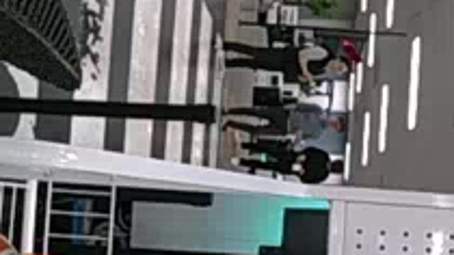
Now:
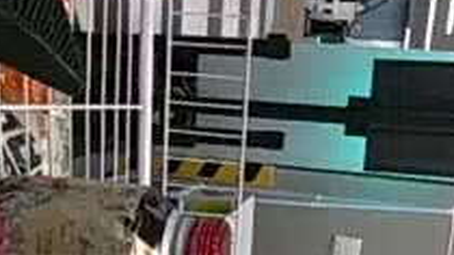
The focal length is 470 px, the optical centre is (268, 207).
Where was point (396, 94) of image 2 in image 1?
[304, 242]
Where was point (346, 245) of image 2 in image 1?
out of view
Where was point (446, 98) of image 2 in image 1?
hidden
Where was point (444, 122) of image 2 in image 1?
out of view
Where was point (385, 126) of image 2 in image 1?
out of view
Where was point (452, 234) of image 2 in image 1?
out of view
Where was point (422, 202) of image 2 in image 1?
out of view
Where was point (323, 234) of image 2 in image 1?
out of view
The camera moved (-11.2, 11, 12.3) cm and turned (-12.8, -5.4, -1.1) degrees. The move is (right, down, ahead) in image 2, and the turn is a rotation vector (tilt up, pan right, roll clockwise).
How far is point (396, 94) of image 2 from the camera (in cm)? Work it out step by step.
Match in image 1: (304, 242)
Lens distortion: small
Corrected for the turn = (304, 242) rotated by (12.8, 5.4, 1.1) degrees = (350, 137)
Shift in x = 350 - 396 = -46 px
Pixels from centre = 350 - 268 = 82 px
Depth = (focal length * move right - pixels from centre * move ahead) / shift = (470 * (-11.2) - 82 * 12.3) / (-46) = (-5264 - 1008.6) / (-46) = -6272.6 / (-46) = 136.4 cm
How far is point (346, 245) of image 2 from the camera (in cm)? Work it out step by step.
Match in image 1: out of view, so can't triangulate
Estimated depth ~ 216.1 cm
